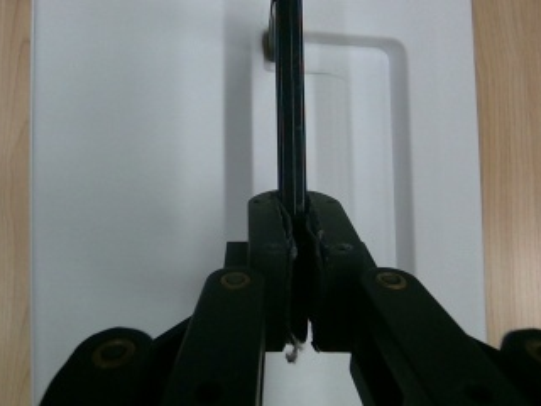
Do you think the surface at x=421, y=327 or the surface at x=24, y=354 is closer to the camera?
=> the surface at x=421, y=327
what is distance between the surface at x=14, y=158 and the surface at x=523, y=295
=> 423 mm
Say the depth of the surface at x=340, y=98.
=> 156 mm
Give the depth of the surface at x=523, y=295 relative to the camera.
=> 325 mm
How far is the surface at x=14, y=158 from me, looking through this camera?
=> 252 mm
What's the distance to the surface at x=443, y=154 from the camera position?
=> 157 mm
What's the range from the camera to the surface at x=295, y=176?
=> 95 mm
